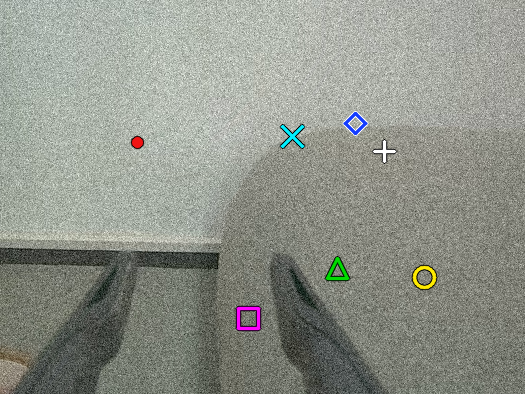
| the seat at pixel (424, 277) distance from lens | 183 mm. |
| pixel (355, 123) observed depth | 518 mm. |
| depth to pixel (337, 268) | 199 mm. |
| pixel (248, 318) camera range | 229 mm. |
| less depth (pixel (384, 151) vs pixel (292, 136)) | Pixel (384, 151). |
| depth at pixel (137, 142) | 478 mm. |
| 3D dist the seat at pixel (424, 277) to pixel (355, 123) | 366 mm. |
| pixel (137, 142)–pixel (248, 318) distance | 344 mm. |
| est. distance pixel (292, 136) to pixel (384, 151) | 230 mm. |
